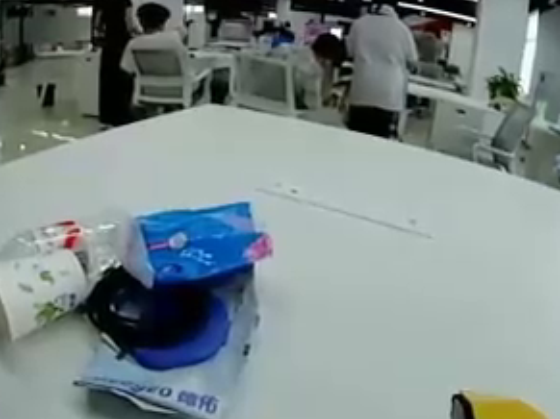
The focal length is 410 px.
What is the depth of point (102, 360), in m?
0.293
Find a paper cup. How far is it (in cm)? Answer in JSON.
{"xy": [35, 291], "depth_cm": 29.3}
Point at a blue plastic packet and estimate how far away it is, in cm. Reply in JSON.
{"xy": [181, 245], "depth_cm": 35.5}
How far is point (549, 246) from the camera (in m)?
0.550
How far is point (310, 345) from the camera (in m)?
0.343
